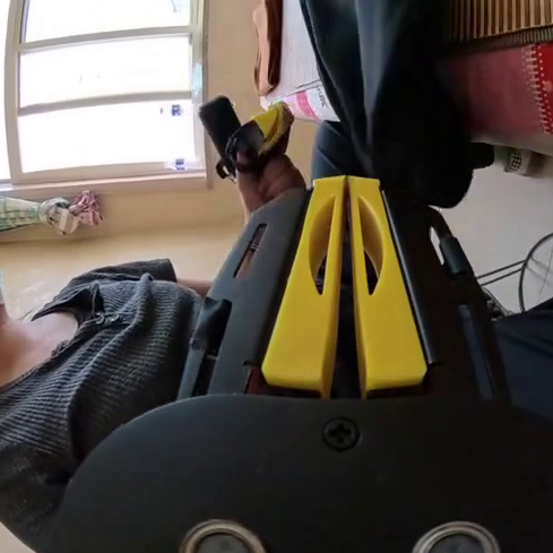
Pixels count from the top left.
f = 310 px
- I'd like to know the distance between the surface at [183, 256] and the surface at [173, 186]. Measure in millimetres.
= 456
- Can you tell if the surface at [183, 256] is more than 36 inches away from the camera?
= yes
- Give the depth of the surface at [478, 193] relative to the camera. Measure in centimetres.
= 89.0
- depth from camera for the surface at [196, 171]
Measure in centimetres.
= 179.8
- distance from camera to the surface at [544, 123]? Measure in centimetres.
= 14.9
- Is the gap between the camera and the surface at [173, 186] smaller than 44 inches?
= no
